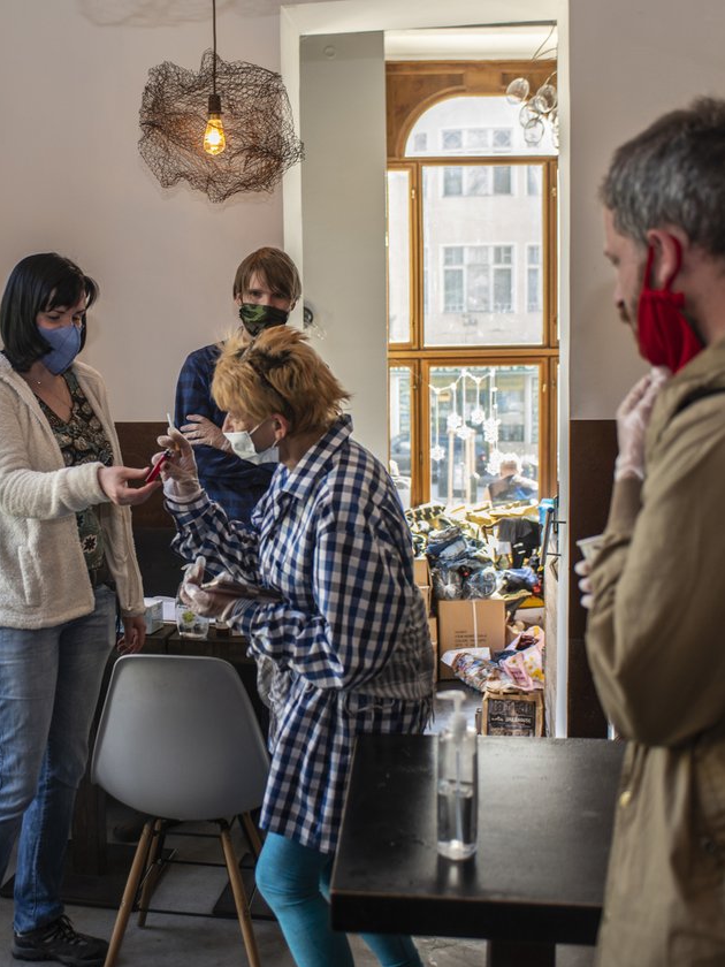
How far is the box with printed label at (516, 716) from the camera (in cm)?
439.5
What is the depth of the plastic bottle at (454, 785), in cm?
169.2
